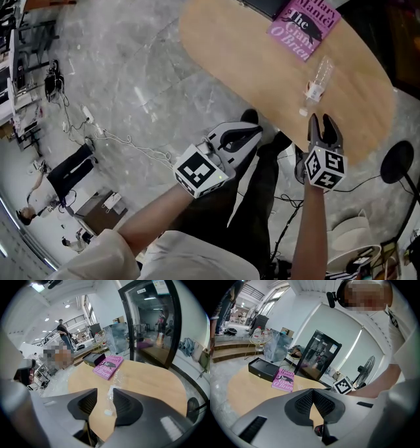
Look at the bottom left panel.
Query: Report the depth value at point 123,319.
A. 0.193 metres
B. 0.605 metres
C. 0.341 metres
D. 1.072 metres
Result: D
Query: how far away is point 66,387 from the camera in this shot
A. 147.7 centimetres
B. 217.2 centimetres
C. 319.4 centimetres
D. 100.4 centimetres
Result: D
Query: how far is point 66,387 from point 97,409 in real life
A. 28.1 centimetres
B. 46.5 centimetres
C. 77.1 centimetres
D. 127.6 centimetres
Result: D
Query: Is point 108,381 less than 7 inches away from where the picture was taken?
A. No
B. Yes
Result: A
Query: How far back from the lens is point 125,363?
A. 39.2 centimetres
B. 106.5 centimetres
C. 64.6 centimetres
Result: A
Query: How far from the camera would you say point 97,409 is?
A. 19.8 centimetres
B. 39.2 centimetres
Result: A
